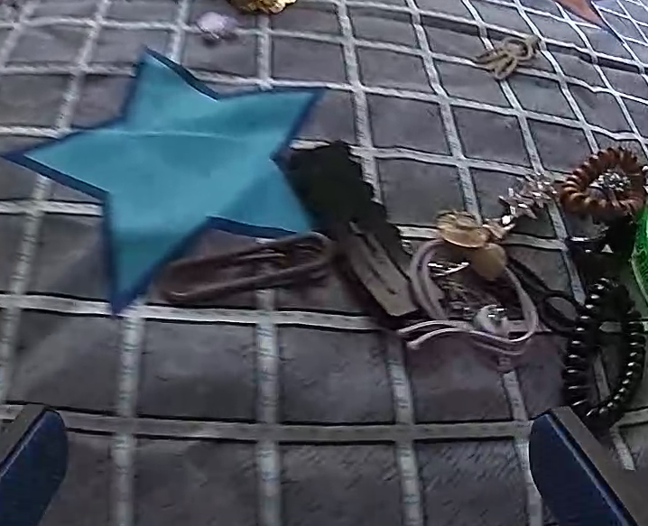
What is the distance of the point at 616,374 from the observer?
0.650 ft

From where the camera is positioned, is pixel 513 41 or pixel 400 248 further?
pixel 513 41

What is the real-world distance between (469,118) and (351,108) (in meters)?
0.060

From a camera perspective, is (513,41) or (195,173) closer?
(195,173)

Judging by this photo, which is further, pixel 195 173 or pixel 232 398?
pixel 195 173

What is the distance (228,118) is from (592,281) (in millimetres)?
168

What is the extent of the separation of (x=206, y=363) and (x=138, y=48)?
0.160 m

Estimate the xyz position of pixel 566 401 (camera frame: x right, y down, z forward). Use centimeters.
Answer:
(8.9, 5.0, 18.6)

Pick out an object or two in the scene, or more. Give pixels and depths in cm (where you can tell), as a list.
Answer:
- black coil bracelet (606, 345)
- brown bead bracelet (604, 179)
- grey checked cloth (291, 482): 15.6 cm
- big paper clip (247, 264): 19.2 cm
- small charm (508, 51): 29.8 cm
- lilac cord (459, 306)

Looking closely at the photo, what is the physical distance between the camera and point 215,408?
16.4 cm

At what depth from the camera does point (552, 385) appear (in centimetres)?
19.0

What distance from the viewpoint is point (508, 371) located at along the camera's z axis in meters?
0.190

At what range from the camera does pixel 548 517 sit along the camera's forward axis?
0.534ft

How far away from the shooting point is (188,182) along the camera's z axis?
0.673 feet

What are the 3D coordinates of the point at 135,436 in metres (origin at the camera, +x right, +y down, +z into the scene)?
(-0.056, 0.052, 0.154)

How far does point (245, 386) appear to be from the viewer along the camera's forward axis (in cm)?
16.9

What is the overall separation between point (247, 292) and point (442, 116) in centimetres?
13.2

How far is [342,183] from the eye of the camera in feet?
0.704
